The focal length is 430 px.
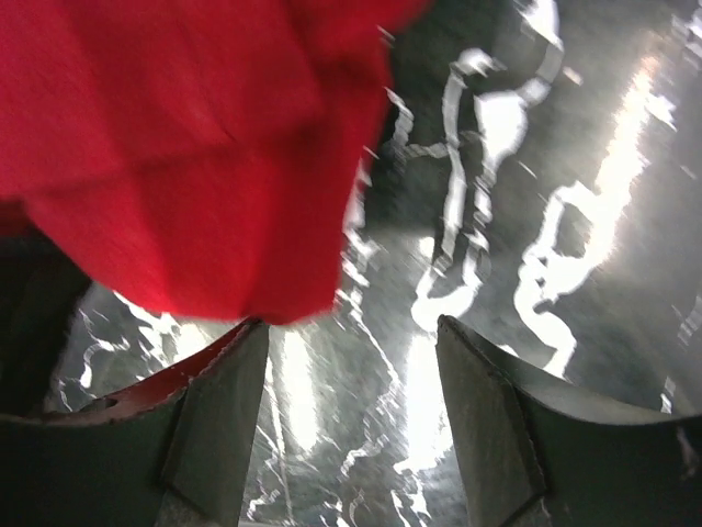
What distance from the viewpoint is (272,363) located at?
0.200m

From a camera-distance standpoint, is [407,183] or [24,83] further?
[407,183]

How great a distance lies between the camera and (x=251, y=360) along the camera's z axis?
125 millimetres

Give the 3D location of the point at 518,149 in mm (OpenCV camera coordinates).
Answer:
(52, -38, 136)

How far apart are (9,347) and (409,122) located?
13.5 centimetres

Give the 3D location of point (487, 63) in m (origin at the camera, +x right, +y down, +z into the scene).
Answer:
(0.039, -0.060, 0.124)

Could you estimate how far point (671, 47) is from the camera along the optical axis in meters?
0.117

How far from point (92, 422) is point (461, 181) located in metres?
0.123

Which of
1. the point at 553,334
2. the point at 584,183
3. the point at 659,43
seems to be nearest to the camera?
the point at 659,43

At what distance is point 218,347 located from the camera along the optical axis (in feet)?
0.362

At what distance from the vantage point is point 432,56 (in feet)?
0.411

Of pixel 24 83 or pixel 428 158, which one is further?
pixel 428 158

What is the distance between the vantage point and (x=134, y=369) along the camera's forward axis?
214 millimetres

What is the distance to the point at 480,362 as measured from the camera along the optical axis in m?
0.097

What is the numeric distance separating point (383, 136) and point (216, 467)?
105 mm

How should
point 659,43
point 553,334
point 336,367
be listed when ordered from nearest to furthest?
point 659,43
point 553,334
point 336,367

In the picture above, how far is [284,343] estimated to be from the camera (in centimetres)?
19.3

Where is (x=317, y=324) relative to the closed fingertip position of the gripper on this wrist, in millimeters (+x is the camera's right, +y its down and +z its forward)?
(-14, 5, 35)

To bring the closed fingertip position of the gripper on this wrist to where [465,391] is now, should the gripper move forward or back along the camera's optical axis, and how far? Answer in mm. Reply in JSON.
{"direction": "back", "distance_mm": 41}

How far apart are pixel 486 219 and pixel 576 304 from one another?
5.2 centimetres

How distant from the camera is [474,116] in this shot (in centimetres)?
13.3

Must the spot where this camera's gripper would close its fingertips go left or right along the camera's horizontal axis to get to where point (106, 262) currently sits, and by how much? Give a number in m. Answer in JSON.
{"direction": "left", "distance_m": 0.069}

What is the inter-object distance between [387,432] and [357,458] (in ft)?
0.096

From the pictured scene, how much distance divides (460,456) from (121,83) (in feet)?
0.414

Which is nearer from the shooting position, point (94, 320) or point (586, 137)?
point (586, 137)

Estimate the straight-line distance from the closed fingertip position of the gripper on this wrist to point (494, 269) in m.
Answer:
0.058

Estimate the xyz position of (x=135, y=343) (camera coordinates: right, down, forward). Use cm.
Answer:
(-10.5, 3.6, 20.4)
